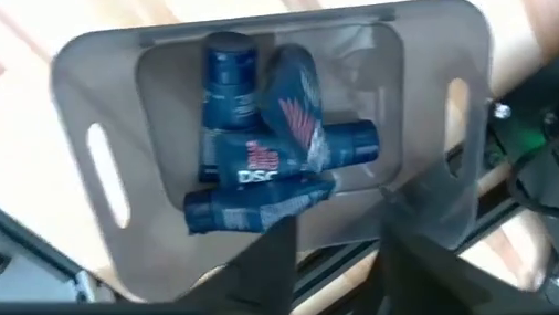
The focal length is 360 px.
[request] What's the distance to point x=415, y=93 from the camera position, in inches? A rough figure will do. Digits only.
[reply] 10
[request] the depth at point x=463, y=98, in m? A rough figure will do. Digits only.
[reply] 0.25
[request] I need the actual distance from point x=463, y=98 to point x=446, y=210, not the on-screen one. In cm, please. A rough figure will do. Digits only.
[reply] 9
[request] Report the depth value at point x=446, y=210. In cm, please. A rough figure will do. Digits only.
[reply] 22
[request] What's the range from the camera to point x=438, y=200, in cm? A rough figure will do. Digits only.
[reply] 23
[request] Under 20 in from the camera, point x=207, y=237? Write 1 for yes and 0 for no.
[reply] 1
